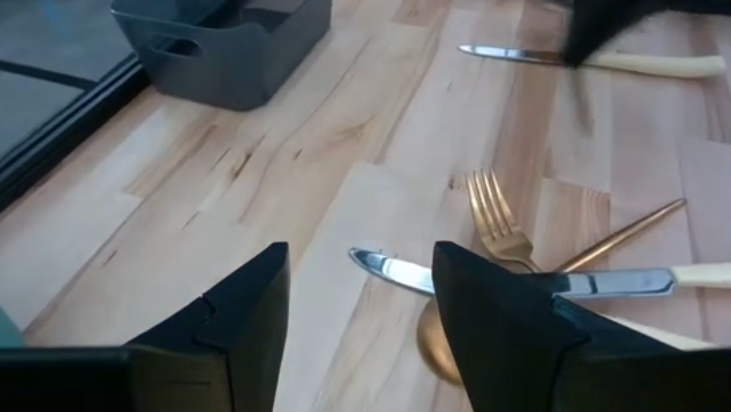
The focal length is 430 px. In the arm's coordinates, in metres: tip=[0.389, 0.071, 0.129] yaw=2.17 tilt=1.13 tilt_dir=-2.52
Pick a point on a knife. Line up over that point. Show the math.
Knife: at (606, 284)
Spot straight below the gripper: below the image
Gap right in the image ~ 0.135 m
Gap up in the image ~ 0.059 m
Image right, in the arm's axes = (cos(yaw), sin(yaw)) = (cos(2.17), sin(2.17)) = (-0.564, 0.826)
Image up, in the arm's axes = (-sin(yaw), cos(yaw)) = (-0.826, -0.564)
Move = gap right * image right + gap up * image up = 0.135 * (-0.564, 0.826) + 0.059 * (-0.826, -0.564) = (-0.125, 0.078) m
Target = tip + move = (0.389, 0.071) + (-0.125, 0.078) = (0.264, 0.149) m
Length of the move = sqrt((-0.125)**2 + 0.078**2) = 0.147 m
Lined up to begin with (within 0.02 m)? 0.147 >= 0.02, so no
